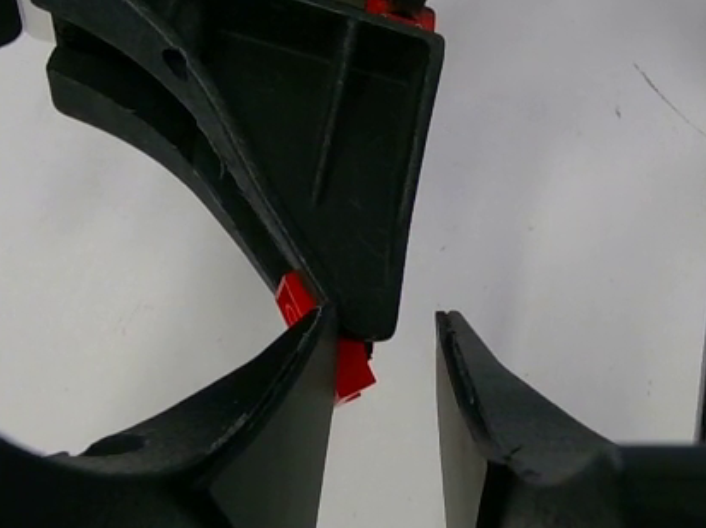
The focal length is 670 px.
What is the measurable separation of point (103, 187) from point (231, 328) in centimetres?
15.6

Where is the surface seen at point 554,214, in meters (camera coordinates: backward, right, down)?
(-0.496, 0.153, -0.038)

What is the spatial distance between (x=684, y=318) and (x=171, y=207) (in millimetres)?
382

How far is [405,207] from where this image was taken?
0.540 feet

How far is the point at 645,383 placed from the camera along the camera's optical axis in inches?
17.30

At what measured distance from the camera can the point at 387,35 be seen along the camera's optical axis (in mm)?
167

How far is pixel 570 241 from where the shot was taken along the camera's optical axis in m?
0.486

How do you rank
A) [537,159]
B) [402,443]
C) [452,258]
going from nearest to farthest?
[402,443] → [452,258] → [537,159]

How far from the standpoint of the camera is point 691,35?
566mm

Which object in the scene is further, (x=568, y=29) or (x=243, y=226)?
(x=568, y=29)

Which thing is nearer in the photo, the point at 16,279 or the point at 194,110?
the point at 194,110

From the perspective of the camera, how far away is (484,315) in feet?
1.524

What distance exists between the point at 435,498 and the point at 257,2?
0.336 m

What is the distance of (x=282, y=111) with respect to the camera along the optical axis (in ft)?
0.542

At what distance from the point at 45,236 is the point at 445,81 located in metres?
0.332

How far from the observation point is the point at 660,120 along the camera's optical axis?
529 millimetres

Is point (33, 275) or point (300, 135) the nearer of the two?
point (300, 135)

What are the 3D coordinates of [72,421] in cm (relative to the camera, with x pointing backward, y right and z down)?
(-44.5, -17.8, 10.0)

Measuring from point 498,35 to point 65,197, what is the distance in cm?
37.8

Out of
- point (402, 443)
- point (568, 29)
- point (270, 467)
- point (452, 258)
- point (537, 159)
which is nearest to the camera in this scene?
point (270, 467)

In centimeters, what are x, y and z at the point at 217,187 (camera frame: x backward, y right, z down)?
(-18.1, -3.6, -2.1)

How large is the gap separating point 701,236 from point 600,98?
0.143 meters

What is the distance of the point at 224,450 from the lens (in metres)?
0.075
